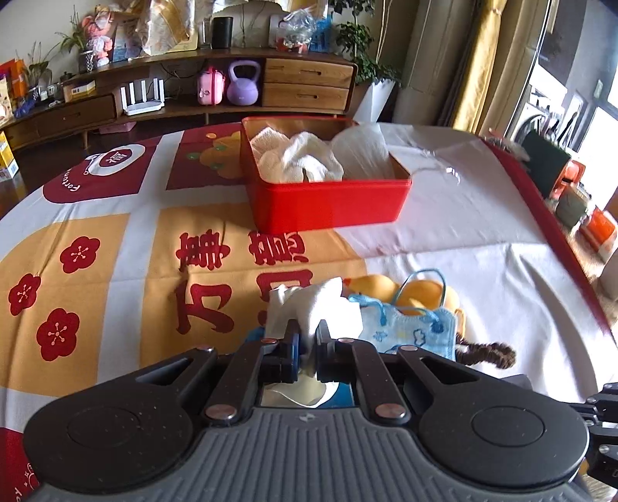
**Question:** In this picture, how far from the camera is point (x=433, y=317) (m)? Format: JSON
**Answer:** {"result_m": 0.214}

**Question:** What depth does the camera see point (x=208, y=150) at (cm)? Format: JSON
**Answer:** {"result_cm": 41.4}

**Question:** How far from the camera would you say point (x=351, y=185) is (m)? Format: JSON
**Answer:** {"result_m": 0.286}

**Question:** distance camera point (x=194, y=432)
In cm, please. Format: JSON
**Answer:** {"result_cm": 5.1}

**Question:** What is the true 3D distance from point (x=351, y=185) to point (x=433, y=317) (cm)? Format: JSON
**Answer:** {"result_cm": 15.3}

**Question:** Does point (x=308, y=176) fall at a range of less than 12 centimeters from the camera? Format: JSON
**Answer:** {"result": false}

